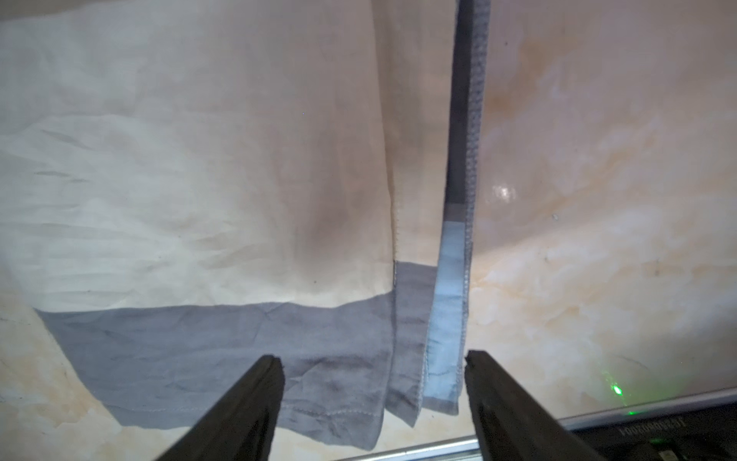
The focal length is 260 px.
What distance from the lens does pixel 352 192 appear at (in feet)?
0.39

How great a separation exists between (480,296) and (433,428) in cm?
10.5

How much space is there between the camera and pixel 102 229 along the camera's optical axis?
11.8cm

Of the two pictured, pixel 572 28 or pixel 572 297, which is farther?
pixel 572 297

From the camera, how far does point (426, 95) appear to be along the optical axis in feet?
0.33

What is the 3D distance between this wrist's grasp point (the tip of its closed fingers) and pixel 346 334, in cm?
5.4

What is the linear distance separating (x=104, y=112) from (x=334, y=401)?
17.9 centimetres

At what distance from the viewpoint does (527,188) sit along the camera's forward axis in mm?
114

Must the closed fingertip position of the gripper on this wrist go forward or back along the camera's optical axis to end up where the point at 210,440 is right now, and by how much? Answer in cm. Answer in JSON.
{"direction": "back", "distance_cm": 3.6}

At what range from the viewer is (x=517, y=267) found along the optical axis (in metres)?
0.13

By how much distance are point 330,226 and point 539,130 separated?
0.10 meters

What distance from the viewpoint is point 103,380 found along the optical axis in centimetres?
17.3

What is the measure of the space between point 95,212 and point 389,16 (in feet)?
0.48

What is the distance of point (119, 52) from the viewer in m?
0.09

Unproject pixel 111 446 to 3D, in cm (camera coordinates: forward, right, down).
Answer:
(22.2, -22.1, 17.5)

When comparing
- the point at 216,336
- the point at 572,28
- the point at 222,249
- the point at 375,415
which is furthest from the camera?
the point at 375,415

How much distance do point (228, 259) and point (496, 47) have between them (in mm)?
140

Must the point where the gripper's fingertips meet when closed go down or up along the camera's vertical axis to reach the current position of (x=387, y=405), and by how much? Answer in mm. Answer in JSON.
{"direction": "down", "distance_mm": 52}

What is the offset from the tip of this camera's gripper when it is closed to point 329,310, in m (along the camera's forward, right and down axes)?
(0.048, -0.022, -0.008)

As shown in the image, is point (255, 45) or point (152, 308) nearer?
point (255, 45)

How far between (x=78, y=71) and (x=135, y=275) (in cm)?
8.4

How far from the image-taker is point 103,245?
12.2cm

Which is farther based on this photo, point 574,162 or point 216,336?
point 216,336

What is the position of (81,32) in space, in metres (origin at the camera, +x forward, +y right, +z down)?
(0.092, -0.102, -0.065)

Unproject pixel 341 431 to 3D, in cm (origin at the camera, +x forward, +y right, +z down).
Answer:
(17.3, -1.8, 12.7)

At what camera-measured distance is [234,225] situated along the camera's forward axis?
0.12 meters

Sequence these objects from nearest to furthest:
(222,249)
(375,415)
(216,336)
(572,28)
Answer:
1. (572,28)
2. (222,249)
3. (216,336)
4. (375,415)
